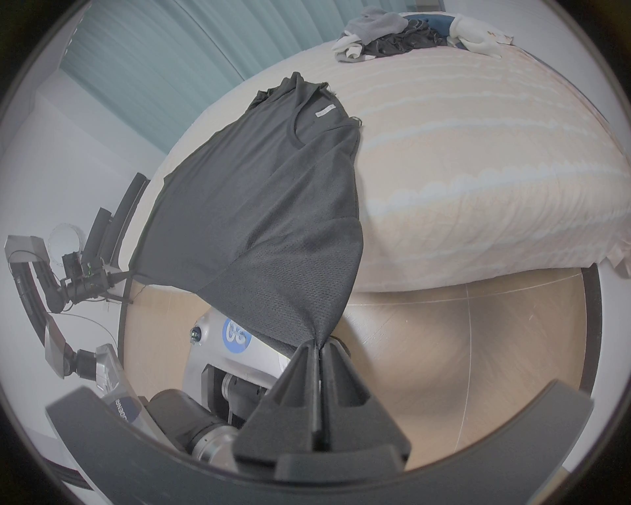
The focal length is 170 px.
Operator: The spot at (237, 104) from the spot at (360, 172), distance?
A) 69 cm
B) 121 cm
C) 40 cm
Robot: A
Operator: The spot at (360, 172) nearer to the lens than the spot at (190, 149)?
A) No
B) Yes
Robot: B
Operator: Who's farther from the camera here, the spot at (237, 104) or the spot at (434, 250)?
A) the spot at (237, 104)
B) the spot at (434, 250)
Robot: A
